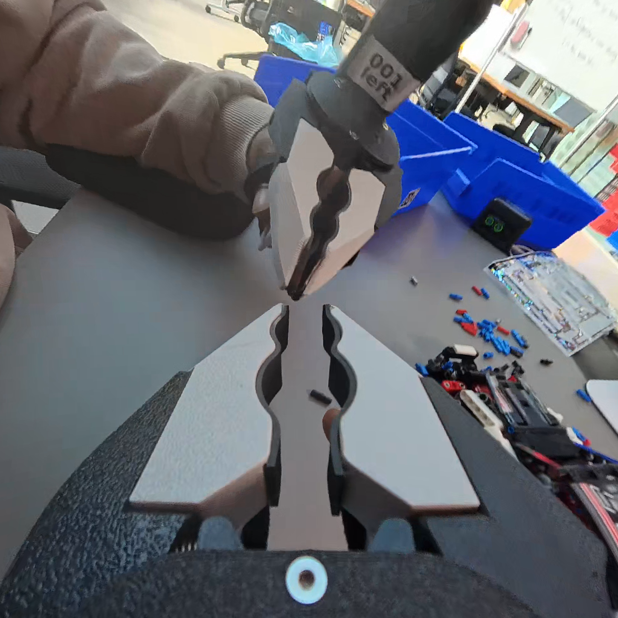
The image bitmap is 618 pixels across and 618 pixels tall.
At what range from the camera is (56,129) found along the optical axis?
29.5 centimetres

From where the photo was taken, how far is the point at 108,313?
9.08 inches

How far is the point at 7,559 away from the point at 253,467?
5.83 inches

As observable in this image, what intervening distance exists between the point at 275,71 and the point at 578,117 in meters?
4.091

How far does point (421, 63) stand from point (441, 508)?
23.6 centimetres

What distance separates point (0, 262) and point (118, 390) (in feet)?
0.352

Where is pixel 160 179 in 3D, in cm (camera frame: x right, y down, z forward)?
(-13.3, -11.2, 32.0)

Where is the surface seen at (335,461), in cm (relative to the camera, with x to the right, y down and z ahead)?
(0.6, 3.4, 7.2)

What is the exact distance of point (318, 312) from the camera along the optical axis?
1.024 feet

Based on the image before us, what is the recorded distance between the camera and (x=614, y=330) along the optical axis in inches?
21.25

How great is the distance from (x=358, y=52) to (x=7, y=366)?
10.62 inches

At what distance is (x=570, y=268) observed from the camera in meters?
0.579

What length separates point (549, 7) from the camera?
2.358 metres

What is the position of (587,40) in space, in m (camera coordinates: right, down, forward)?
(1.823, -1.727, 2.427)

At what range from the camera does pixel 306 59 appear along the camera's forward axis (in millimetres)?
2335

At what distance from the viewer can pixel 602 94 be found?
259.4cm

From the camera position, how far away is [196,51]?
294.5 centimetres

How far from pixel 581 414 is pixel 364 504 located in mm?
413
